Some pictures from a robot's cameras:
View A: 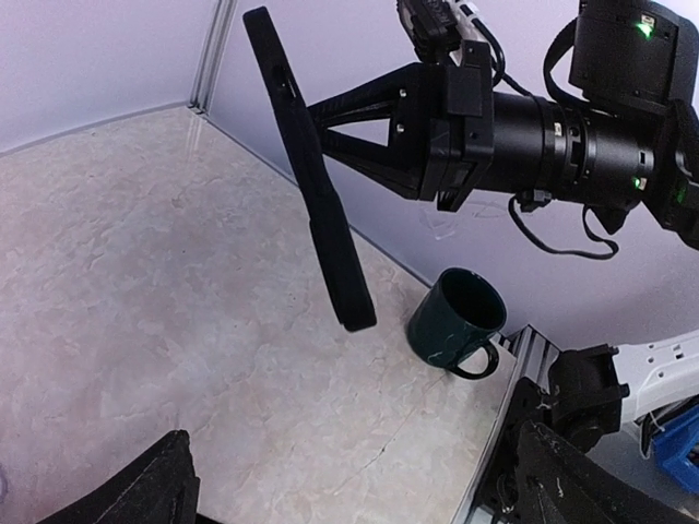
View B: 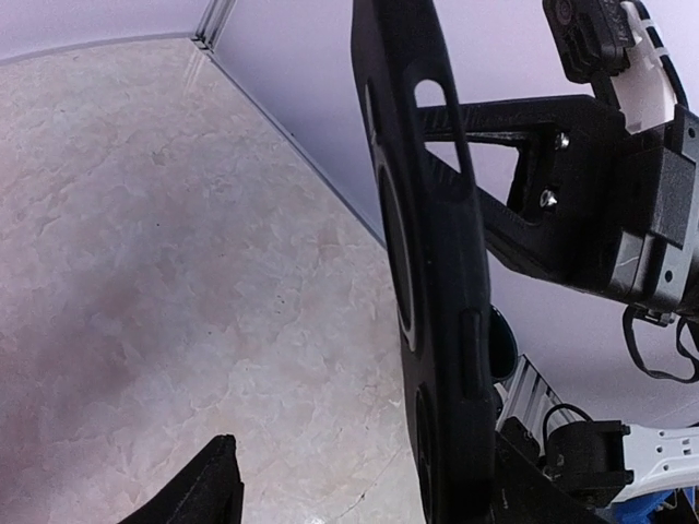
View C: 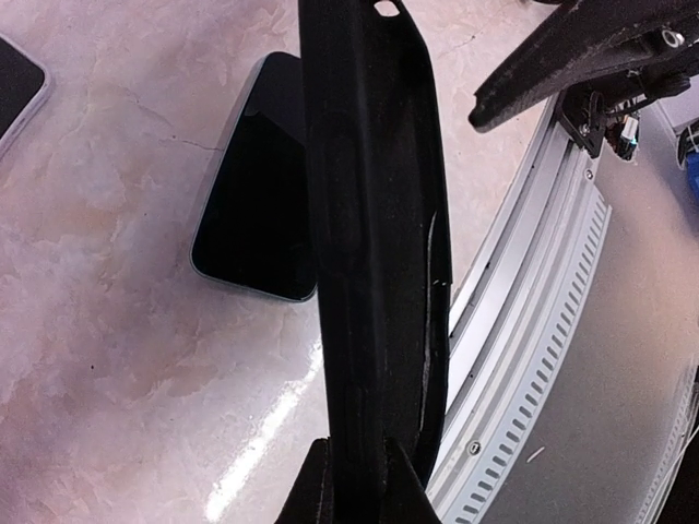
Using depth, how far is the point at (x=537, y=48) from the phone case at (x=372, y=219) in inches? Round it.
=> 2
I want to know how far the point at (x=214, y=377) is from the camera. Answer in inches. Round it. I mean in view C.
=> 7
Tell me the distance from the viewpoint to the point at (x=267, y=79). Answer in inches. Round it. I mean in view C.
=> 8
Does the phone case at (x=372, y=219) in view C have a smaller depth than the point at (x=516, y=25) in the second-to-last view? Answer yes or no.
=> Yes
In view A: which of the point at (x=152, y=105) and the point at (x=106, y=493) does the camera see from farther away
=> point at (x=152, y=105)
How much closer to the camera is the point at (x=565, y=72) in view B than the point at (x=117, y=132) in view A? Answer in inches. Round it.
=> 15
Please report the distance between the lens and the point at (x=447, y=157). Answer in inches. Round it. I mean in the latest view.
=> 10
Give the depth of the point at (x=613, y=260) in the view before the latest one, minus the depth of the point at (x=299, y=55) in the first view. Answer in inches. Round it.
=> -19
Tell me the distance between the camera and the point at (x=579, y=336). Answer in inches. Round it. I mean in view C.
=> 12
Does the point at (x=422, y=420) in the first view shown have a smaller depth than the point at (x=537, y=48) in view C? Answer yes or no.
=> No
